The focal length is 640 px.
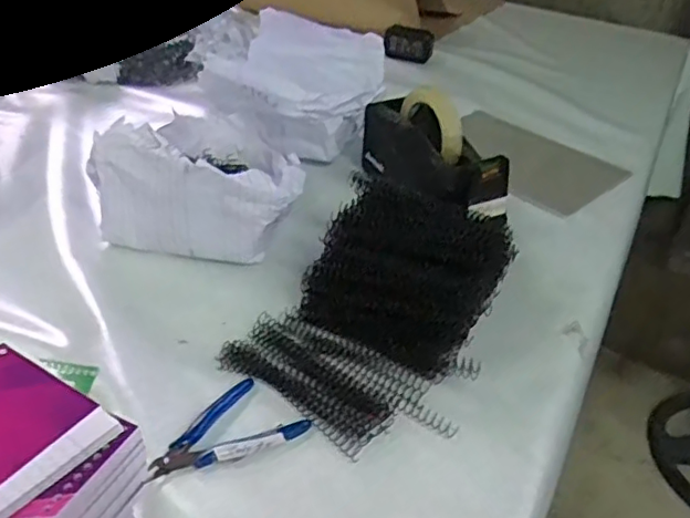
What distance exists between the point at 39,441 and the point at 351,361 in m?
0.290

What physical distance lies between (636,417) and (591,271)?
1.052m

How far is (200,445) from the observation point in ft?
1.563

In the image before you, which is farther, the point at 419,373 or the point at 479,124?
the point at 479,124

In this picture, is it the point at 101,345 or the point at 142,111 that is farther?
the point at 142,111

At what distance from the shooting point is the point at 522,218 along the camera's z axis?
72.9cm

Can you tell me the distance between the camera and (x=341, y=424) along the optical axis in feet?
1.658

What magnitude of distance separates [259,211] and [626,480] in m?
1.187

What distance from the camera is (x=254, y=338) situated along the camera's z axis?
0.577m

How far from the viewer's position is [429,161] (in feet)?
2.443

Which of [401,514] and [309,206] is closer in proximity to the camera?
[401,514]

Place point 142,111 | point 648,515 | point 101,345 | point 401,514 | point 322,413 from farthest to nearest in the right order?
point 648,515
point 142,111
point 101,345
point 322,413
point 401,514

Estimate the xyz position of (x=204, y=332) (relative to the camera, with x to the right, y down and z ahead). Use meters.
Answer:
(-0.130, 0.068, 0.590)

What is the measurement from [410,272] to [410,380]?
0.317 feet

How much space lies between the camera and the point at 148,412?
506 millimetres

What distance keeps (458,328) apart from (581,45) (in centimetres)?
87.5

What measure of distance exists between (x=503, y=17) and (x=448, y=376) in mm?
1088

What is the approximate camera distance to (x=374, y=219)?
0.604 metres

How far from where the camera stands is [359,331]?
578 millimetres

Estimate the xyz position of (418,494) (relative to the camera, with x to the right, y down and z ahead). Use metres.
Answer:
(0.053, 0.170, 0.464)

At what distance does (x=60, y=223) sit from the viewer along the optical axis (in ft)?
2.415

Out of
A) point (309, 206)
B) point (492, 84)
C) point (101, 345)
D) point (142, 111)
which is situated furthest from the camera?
point (492, 84)

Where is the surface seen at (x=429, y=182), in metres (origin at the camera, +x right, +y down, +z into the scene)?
(0.098, -0.089, 0.748)
